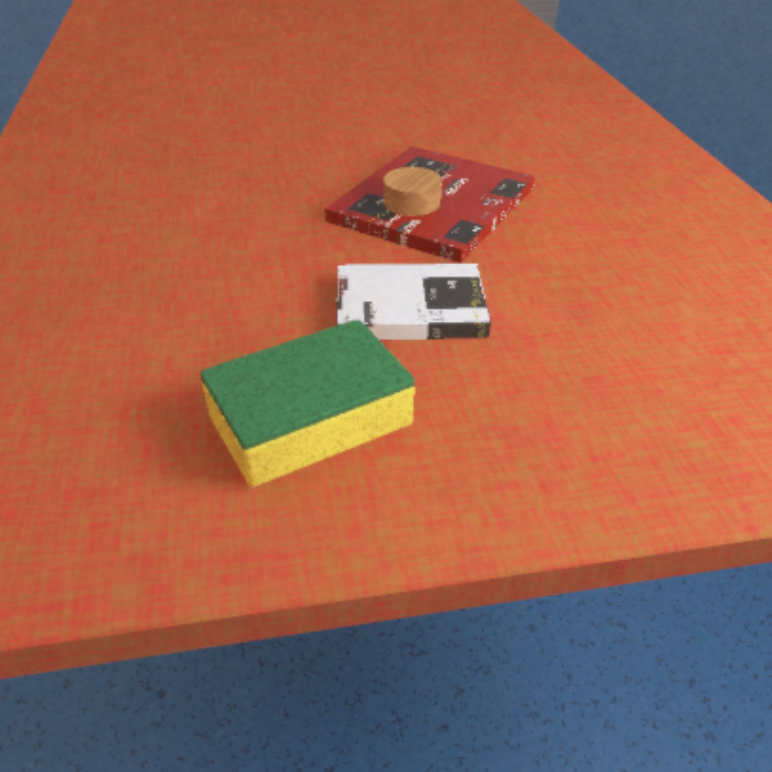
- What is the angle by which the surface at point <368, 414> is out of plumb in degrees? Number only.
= 1
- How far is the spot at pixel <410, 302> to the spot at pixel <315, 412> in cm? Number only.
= 16
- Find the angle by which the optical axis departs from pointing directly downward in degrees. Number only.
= 49
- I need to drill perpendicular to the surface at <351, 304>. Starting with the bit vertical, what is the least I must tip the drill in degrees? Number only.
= 0
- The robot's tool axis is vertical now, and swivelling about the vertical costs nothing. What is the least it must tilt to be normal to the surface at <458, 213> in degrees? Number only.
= 0
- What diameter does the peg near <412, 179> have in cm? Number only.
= 5
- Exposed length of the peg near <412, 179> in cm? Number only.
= 2
